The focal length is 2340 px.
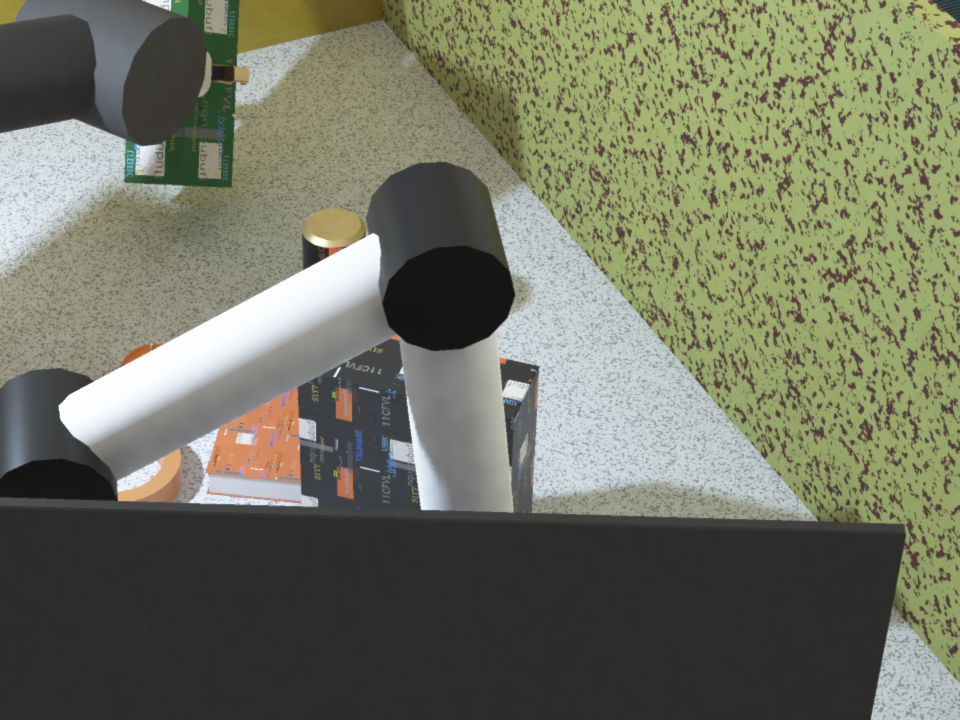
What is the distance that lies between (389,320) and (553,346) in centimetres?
70.1

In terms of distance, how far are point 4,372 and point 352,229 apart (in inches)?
12.86

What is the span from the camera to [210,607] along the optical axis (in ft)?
3.986

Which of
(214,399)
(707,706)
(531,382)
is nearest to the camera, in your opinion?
(707,706)

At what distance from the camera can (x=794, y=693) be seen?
124.8 centimetres

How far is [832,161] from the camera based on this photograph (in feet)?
5.585

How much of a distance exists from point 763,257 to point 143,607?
0.766 m

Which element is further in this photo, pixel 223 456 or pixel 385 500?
pixel 223 456

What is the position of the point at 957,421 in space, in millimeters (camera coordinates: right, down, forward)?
(336, 43, 1644)

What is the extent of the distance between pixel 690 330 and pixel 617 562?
81.6cm

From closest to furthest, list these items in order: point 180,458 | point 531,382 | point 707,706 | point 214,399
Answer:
point 707,706 < point 214,399 < point 531,382 < point 180,458

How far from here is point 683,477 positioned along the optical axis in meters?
1.908

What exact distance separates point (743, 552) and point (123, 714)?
351 mm

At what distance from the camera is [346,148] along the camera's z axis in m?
2.261

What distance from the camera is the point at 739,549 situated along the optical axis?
3.876 feet

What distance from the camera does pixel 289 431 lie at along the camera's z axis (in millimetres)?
1905

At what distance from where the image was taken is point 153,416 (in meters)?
1.377

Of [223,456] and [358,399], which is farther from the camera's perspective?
[223,456]

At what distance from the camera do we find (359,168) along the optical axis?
223.5 cm

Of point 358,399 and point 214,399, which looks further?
point 358,399

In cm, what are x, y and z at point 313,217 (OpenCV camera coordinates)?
(-13.9, -11.9, 194.6)

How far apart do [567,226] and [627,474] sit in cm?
33.4

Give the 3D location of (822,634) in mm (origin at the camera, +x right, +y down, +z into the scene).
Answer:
(179, 143, 1219)
